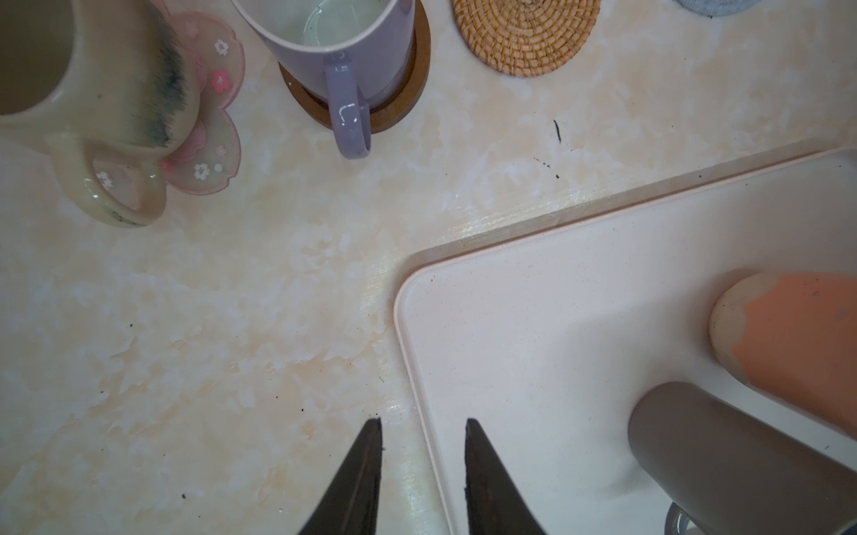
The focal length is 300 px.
From the hand's current position, the beige mug at (99, 93) is to the left.
Getting the fingertips onto the brown coaster at (388, 114) requires moving 0.021 m left, 0.080 m up and 0.176 m forward.
Pointing the TCP at the beige mug at (99, 93) means moving it in the image up.
Counting only the direction the gripper points, the beige mug at (99, 93) is ahead of the jaw tips by 0.104 m.
